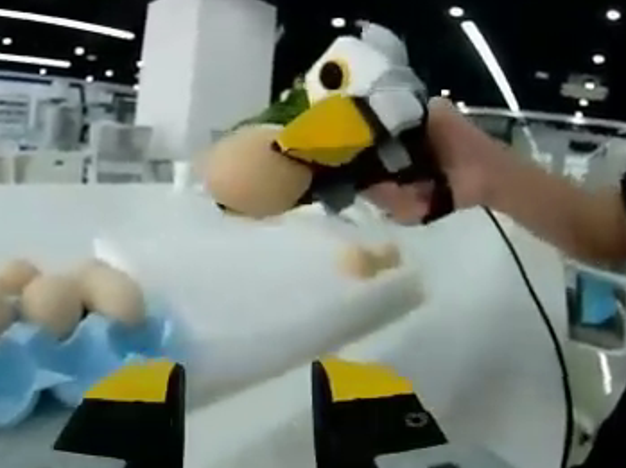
Subtracting the depth of the blue egg tray seen at column 40, row 366 from that of the white tray seen at column 243, row 284 gives 17.0 cm.
Comparing pixel column 424, row 420 with pixel column 463, row 275, the object at greater depth is pixel column 463, row 275.
The picture puts pixel column 280, row 420 at a depth of 19.7 cm.
In camera coordinates, pixel column 486, row 296 has a depth of 43.9 cm.
The camera sees pixel column 155, row 54 at a depth of 345.8 cm.
The picture puts pixel column 248, row 18 at a depth of 349.9 cm.
From where the picture was taken, pixel column 373, row 138 is about 17.6 cm away.
The white tray seen at column 243, row 284 and the blue egg tray seen at column 40, row 366 sit about 18.7 cm from each other.
